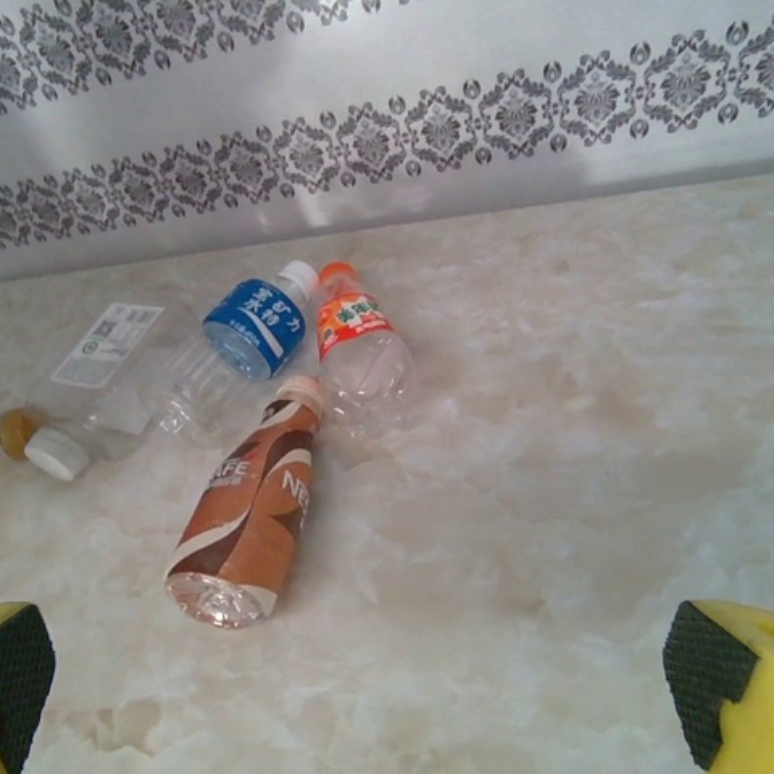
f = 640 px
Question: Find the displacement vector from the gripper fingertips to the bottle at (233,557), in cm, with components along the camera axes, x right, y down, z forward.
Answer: -6.1, 4.5, 21.7

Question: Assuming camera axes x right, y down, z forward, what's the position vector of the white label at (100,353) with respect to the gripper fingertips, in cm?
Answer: -19.4, -6.5, 38.5

